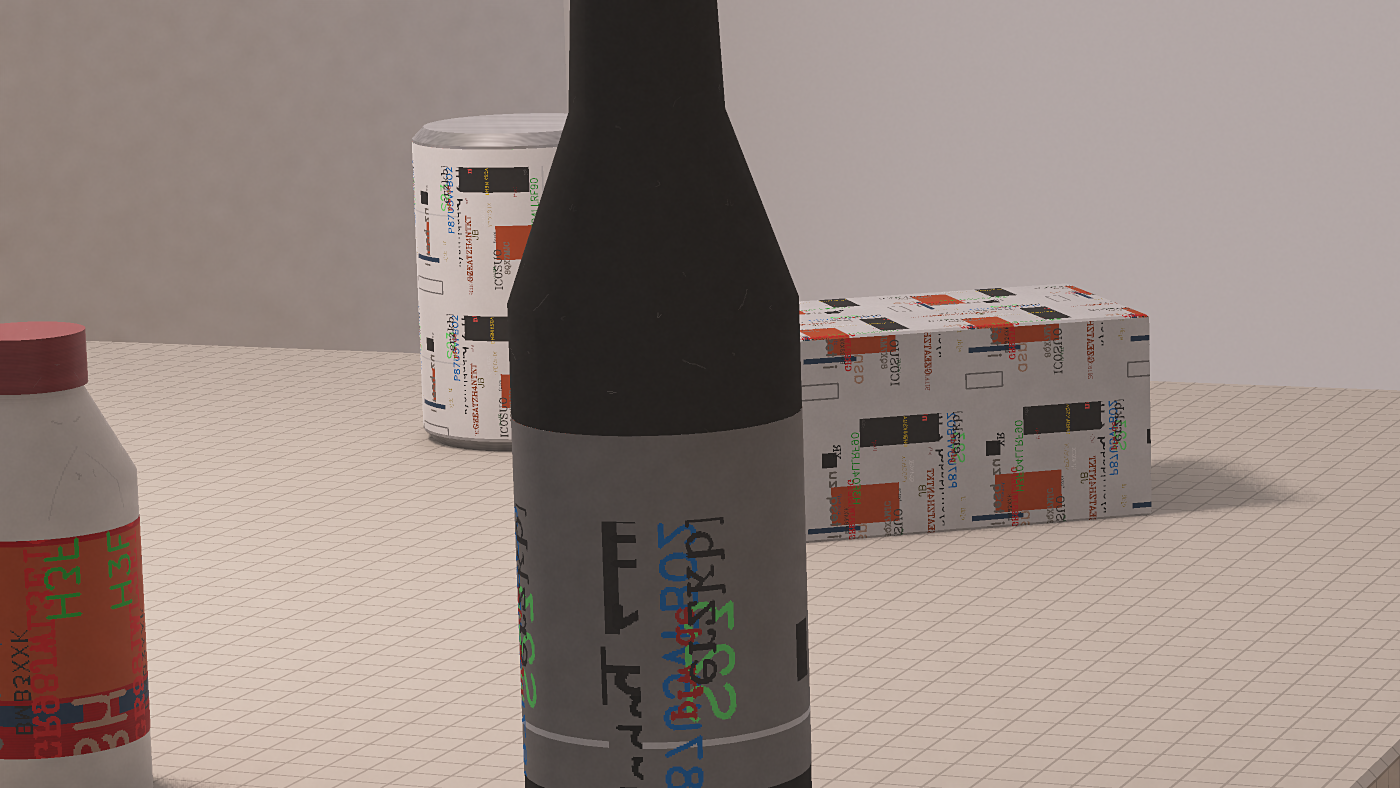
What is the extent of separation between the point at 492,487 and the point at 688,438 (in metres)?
0.575

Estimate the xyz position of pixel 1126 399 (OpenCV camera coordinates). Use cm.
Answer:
(13.2, 0.2, 135.7)

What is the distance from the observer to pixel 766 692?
0.891 m

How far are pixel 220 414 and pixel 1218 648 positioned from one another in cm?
52.9

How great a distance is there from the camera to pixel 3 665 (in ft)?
3.396

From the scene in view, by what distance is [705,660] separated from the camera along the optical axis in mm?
882

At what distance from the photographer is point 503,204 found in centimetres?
149.1

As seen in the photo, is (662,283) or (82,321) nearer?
(662,283)

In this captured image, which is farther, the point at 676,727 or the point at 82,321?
the point at 82,321

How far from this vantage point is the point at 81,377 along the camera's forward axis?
1.044 meters

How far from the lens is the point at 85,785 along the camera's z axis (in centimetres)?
104.3

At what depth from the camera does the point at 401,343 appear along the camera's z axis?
6064 millimetres

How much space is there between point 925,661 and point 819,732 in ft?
0.266

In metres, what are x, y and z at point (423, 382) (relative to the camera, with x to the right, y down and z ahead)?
(-0.097, -0.004, 1.529)

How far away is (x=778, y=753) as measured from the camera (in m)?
0.895

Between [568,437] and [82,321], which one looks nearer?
[568,437]

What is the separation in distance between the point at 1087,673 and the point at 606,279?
325 mm

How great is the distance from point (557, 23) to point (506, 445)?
4.864 meters

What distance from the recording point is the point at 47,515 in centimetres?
103.0

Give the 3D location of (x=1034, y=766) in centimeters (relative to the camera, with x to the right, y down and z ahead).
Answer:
(8.1, 9.0, 106.3)

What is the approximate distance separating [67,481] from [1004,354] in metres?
0.397
